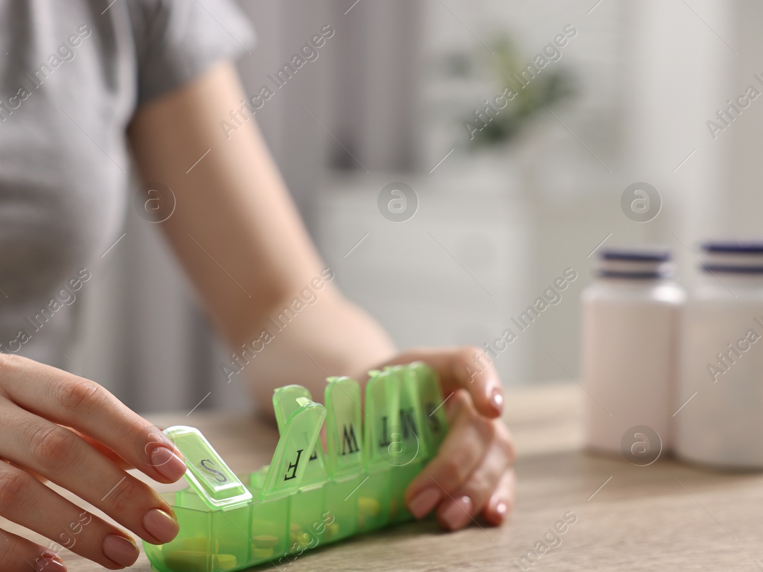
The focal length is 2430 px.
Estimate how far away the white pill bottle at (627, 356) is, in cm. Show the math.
Edges: (639, 249), (623, 454)
Physical size ~ 10.4 cm
Size in pixels = sqrt((639 - 623)**2 + (454 - 249)**2) = 206 px
Depth = focal length * physical size / size in pixels = 2430 * 10.4 / 206 = 122.7 cm
